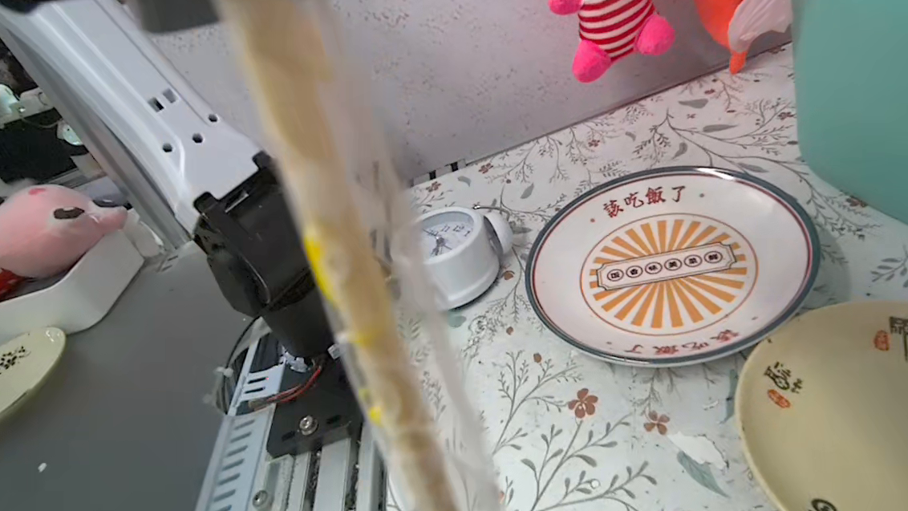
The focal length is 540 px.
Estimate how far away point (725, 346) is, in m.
0.309
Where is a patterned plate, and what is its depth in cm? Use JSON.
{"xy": [673, 262], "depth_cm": 40.1}
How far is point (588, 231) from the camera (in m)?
0.453
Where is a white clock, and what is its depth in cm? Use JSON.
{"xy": [464, 239], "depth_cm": 44.8}
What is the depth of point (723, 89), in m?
0.585
